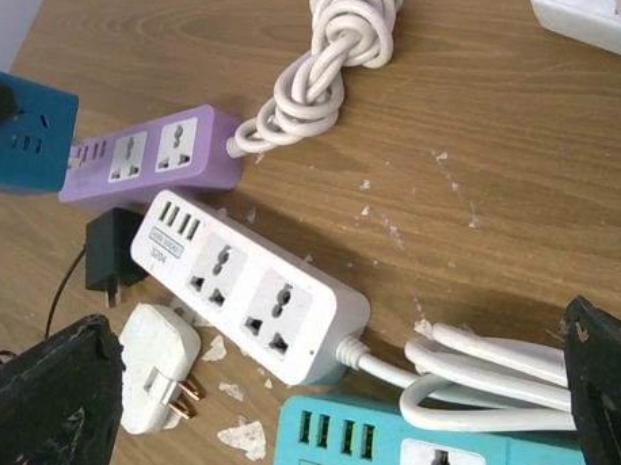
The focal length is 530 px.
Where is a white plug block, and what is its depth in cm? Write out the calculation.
Position in the image: (277, 307)
Edges: (221, 332), (273, 245)
Apparent size = sqrt((273 - 221)^2 + (332 - 245)^2) = 101 px
True size ≈ 5.2 cm
Distance from the camera = focal length * true size / apparent size = 530 * 5.2 / 101 = 27.3 cm
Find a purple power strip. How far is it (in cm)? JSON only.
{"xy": [178, 151], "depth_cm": 34.1}
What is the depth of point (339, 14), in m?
0.296
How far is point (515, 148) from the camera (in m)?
0.254
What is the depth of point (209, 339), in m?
0.315
